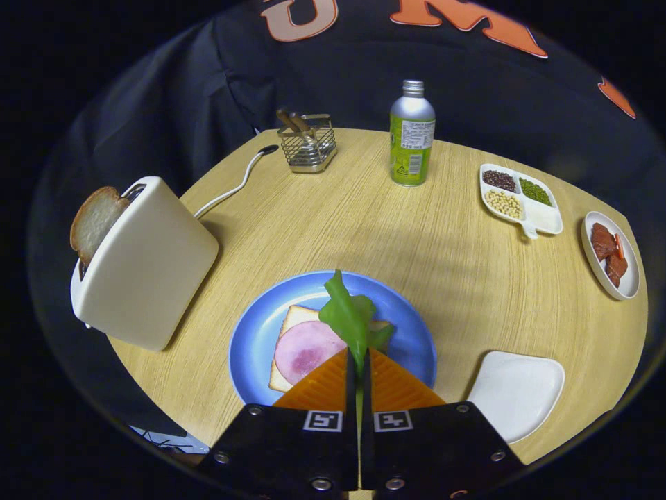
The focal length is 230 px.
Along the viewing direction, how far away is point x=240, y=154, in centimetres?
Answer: 55
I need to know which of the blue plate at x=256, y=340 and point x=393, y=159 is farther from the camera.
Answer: point x=393, y=159
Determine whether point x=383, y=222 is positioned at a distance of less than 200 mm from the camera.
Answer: No
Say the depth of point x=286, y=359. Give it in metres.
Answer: 0.19
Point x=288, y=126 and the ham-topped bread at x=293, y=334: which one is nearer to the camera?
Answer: ham-topped bread at x=293, y=334
